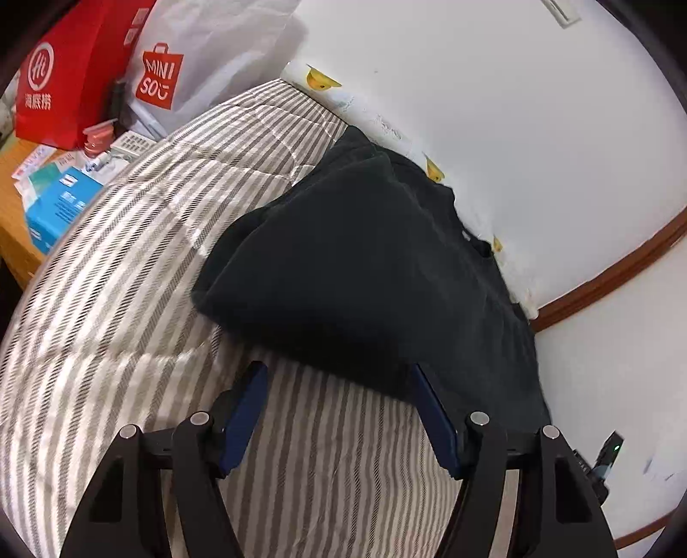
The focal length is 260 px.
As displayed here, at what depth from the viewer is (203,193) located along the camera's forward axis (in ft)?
0.443

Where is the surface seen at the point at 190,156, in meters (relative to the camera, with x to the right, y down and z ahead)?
(-0.102, -0.096, 0.139)

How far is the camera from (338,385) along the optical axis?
5.54 inches

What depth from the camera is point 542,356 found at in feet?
2.134

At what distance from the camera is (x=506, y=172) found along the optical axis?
398 millimetres

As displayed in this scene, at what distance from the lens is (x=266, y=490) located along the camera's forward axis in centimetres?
8.9

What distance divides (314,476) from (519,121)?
55.5 centimetres

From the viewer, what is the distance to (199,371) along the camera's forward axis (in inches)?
3.84

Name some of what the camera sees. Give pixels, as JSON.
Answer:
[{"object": "wooden stand", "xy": [13, 241]}, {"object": "red bag", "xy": [73, 73]}, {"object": "blue box", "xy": [60, 206]}]

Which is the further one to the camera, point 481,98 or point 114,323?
point 481,98

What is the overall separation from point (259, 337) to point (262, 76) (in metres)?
0.398

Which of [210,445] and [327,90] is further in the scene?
[327,90]

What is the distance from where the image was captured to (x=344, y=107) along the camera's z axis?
0.311m

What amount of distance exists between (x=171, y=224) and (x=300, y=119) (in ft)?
0.733

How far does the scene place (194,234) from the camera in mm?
122

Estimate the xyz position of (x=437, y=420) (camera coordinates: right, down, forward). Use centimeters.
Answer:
(3.2, 4.1, 7.8)

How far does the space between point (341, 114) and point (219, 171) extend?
0.863 ft

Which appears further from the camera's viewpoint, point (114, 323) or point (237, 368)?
point (237, 368)
